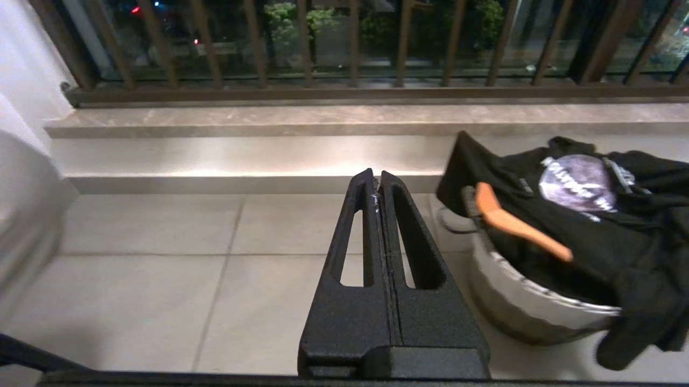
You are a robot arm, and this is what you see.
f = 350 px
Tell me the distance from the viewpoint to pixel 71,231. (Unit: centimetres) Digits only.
103.7
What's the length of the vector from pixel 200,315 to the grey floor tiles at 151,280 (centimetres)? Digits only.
18.5
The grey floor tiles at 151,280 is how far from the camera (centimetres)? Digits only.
91.8
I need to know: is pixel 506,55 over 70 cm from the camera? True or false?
True.
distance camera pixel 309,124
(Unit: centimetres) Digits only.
93.7
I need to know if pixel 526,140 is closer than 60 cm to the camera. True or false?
False.
